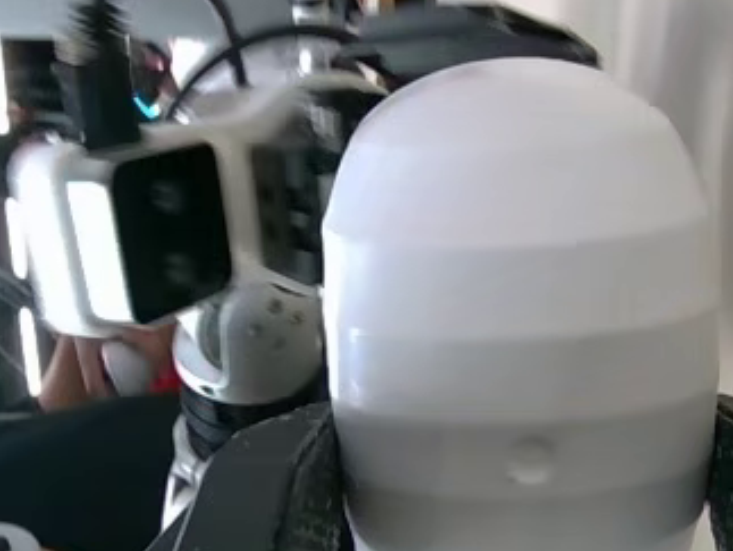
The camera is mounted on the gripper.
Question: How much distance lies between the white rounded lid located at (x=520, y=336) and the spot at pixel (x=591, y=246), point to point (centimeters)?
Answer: Best guess: 1.1 centimeters.

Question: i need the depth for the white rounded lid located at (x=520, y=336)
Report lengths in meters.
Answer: 0.082 meters, roughly.

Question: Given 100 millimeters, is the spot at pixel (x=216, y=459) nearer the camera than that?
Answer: Yes.

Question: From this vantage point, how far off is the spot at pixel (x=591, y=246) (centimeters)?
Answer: Looks like 8.3 centimeters.

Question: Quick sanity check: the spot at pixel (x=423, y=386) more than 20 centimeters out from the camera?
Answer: No.

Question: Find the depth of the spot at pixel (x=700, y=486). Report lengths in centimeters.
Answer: 8.9 centimeters, roughly.

